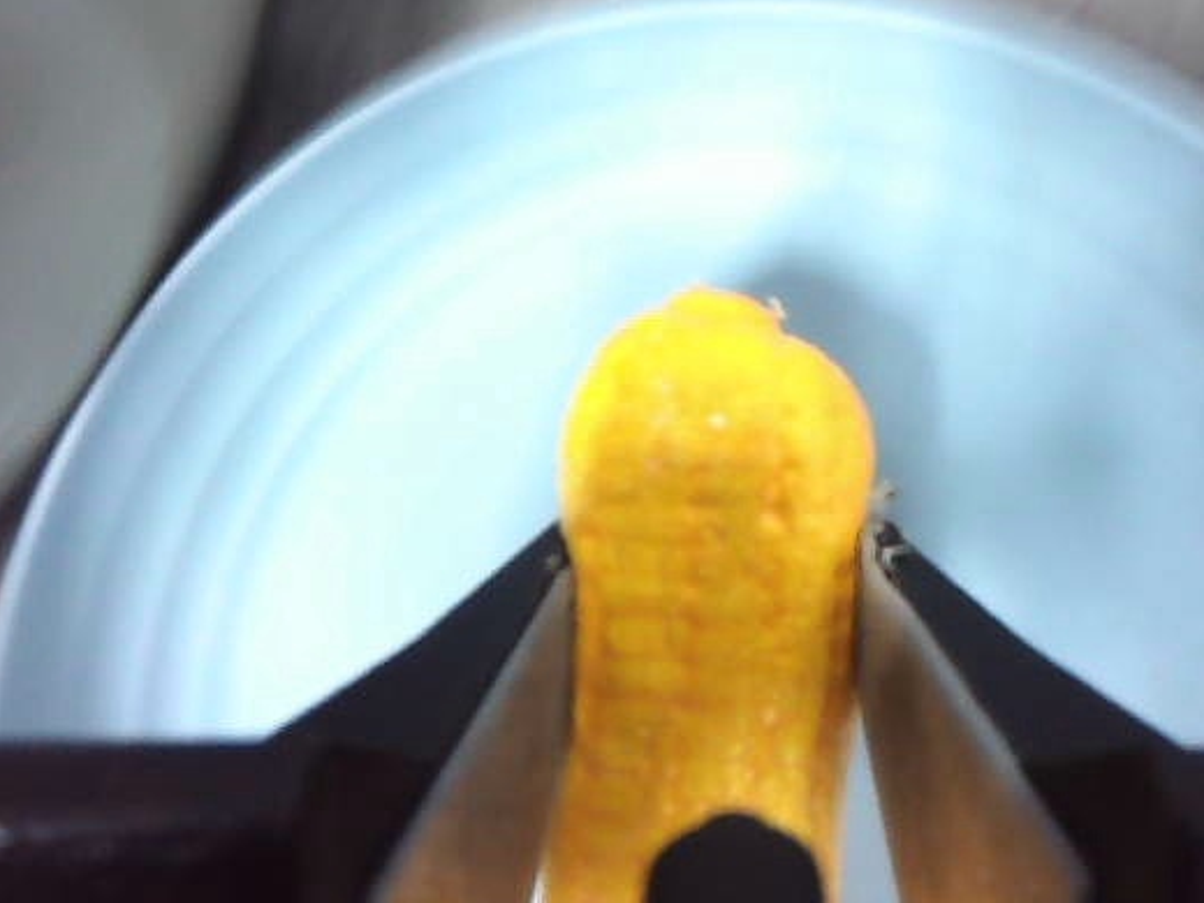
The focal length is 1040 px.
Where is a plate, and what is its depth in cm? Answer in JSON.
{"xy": [1140, 360], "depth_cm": 14.3}
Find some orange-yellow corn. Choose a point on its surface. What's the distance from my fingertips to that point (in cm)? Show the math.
Where the fingertips would meet: pixel (717, 545), depth: about 13.4 cm
Orange-yellow corn: pixel (716, 457), depth: about 11.3 cm
Forward = object depth - fingertip depth = 11.3 - 13.4 = -2.1 cm
Right of the fingertips: about 0.0 cm
Down from the fingertips: about -1.4 cm
Straight-line distance = sqrt(forward^2 + right^2 + down^2) = sqrt((-2.1)^2 + 0.0^2 + (-1.4)^2) = 2.5 cm
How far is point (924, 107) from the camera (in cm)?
14.4
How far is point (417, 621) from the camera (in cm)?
15.6
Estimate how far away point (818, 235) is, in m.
0.15
